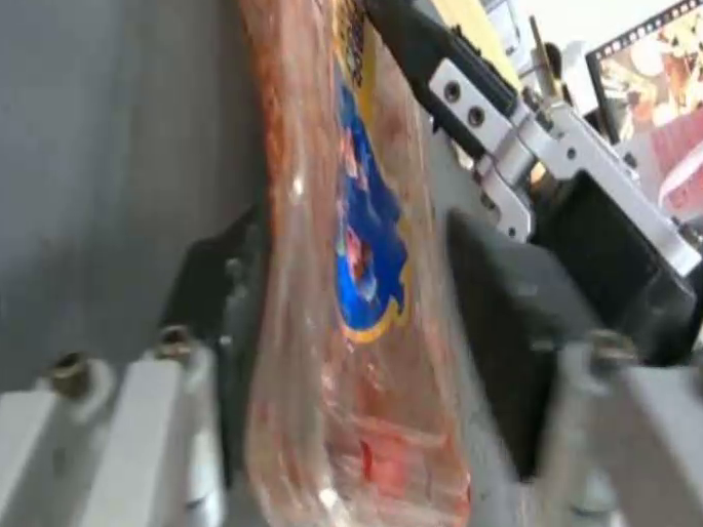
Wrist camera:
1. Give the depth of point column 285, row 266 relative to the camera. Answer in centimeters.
12.6 centimeters
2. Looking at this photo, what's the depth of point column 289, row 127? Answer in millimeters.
137 millimeters
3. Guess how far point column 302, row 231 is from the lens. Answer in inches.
5.1 inches
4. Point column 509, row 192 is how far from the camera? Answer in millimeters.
156 millimeters
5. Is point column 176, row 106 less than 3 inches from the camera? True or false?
false
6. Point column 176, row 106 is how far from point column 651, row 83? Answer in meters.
1.610 meters
